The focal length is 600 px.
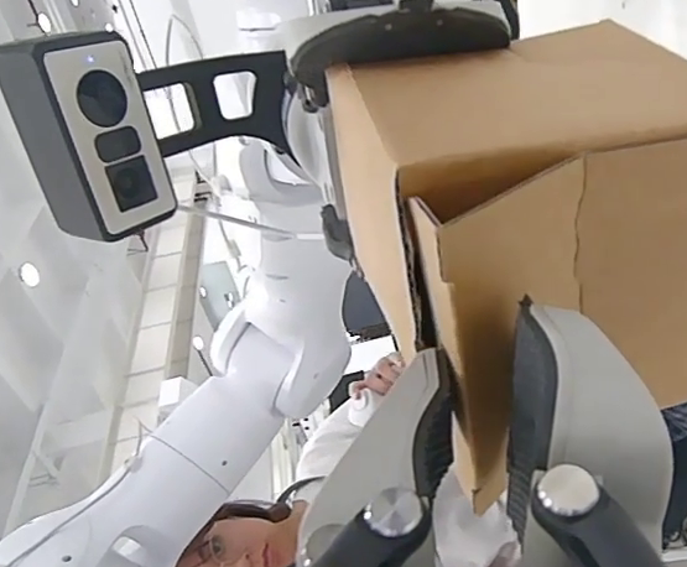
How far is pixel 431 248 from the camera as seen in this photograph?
109 millimetres

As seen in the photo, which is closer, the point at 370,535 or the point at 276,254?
the point at 370,535

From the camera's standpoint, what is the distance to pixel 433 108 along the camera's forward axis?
0.417 feet

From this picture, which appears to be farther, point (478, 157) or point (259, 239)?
point (259, 239)

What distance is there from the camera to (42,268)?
5.759m

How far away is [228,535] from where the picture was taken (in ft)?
2.594

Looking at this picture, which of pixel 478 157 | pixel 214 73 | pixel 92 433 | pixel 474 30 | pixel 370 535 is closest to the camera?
pixel 370 535

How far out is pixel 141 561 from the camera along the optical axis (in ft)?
1.657

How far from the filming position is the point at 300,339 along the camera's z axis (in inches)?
19.79

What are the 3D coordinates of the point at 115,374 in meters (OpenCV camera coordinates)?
(-2.032, 0.839, 5.925)

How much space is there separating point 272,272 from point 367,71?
12.32 inches

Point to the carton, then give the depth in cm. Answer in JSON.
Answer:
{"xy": [570, 181], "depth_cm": 10.7}

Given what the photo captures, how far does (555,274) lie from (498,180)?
23mm

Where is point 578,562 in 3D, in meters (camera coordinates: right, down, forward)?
(0.028, 0.035, 0.067)

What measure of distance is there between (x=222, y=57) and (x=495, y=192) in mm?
204

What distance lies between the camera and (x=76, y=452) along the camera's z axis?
5203 millimetres

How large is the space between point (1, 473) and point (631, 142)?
5411 mm

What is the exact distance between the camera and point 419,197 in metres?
0.110
